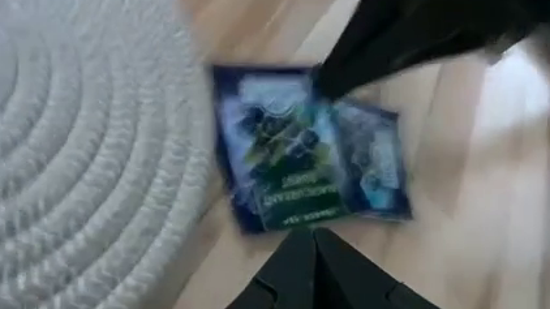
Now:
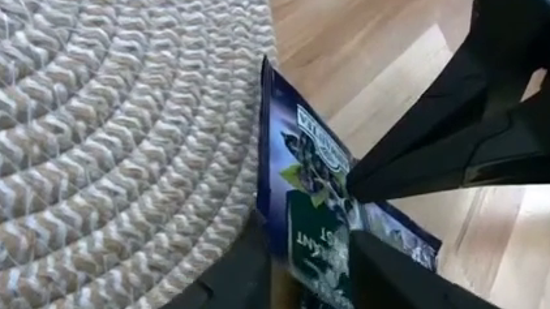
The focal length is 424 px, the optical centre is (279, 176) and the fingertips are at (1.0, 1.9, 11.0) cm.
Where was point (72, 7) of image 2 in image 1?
[10, 65]
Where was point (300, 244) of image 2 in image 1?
[268, 205]
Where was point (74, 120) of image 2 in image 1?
[36, 154]
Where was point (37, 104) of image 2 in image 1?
[2, 150]
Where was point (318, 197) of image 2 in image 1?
[276, 155]
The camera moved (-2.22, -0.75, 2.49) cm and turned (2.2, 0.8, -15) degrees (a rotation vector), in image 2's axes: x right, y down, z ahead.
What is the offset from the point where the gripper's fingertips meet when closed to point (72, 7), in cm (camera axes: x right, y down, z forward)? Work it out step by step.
In image 1: (10, 65)
Lens distortion: small
Without the rotation = (10, 65) rotated by (-2.2, -0.8, 15) degrees = (41, 15)
Disparity in x = 41 - 72 = -31 px
Pixels from centre = 41 - 279 = -238 px
Depth = (focal length * move right - pixels from centre * move ahead) / disparity = (424 * (-2.22) - (-238) * 2.49) / (-31) = (-941.28 - (-592.62)) / (-31) = -348.66 / (-31) = 11.2 cm
Right of the camera = (x - centre x) * depth / focal length = (72 - 279) * 11.2 / 424 = -5.5 cm
Down from the camera = (y - centre y) * depth / focal length = (7 - 176) * 11.2 / 424 = -4.5 cm
Offset = (right, down, depth) - fingertips = (-5.5, -4.5, 11.2) - (1.0, 1.9, 11.0) = (-6.5, -6.4, 0.2) cm
Between the fingers? no
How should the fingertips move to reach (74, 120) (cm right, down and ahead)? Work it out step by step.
In image 1: (36, 154)
Lens distortion: small
Without the rotation = (36, 154) rotated by (-2.2, -0.8, 15) degrees = (41, 107)
Disparity in x = 41 - 74 = -33 px
Pixels from centre = 41 - 279 = -238 px
Depth = (focal length * move right - pixels from centre * move ahead) / disparity = (424 * (-2.22) - (-238) * 2.49) / (-33) = (-941.28 - (-592.62)) / (-33) = -348.66 / (-33) = 10.6 cm
Right of the camera = (x - centre x) * depth / focal length = (74 - 279) * 10.6 / 424 = -5.1 cm
Down from the camera = (y - centre y) * depth / focal length = (120 - 176) * 10.6 / 424 = -1.4 cm
Offset = (right, down, depth) - fingertips = (-5.1, -1.4, 10.6) - (1.0, 1.9, 11.0) = (-6.1, -3.3, -0.4) cm
Between the fingers? no
